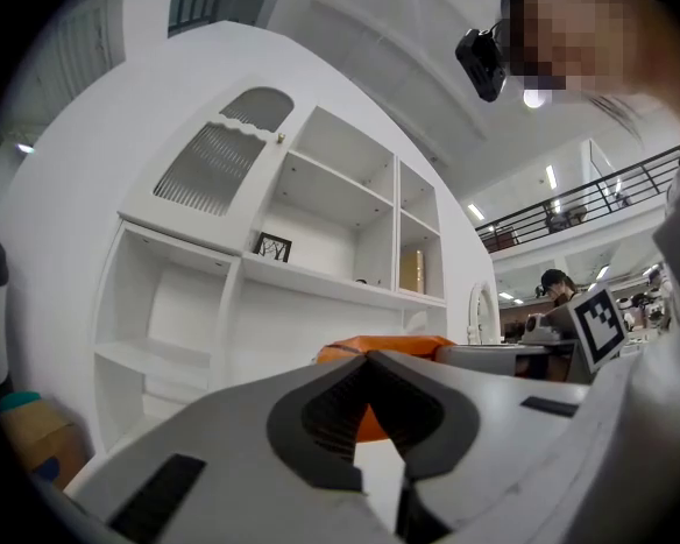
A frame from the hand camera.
- Can you measure the pack located at (x=410, y=345) to the spot at (x=372, y=111)? A rough figure will do. Use a full sentence.
- The distance of the pack located at (x=410, y=345) from the spot at (x=372, y=111) is about 179 cm.
- Any idea how far the spot at (x=241, y=132) is from the spot at (x=355, y=129)? A rough figure will do. Use a full sentence.
- The actual distance between the spot at (x=241, y=132) and the spot at (x=355, y=129) is close to 45 cm.
- Work out how far the spot at (x=303, y=164) is from the camera's viewpoint. A rough figure will do. Use a full sentence.
- The spot at (x=303, y=164) lies at roughly 46 cm from the camera.
- Between the pack located at (x=410, y=345) and the spot at (x=458, y=154), which is further from where the shot was taken? Use a full sentence.
- Depth comparison of the spot at (x=458, y=154) and the pack located at (x=410, y=345): the farther is the spot at (x=458, y=154).
